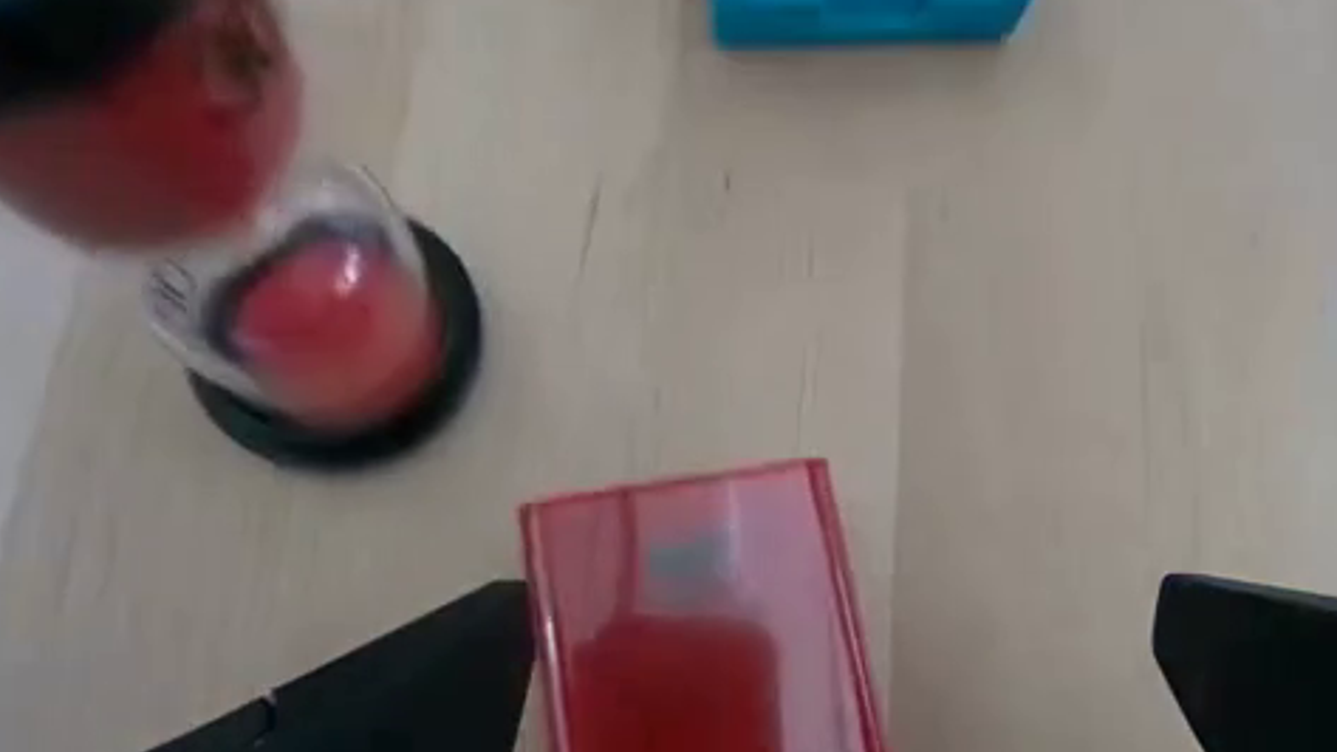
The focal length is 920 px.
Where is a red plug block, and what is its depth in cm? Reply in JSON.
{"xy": [705, 679], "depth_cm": 12.3}
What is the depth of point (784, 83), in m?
0.18
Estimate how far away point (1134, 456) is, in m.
0.17
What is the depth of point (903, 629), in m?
0.15
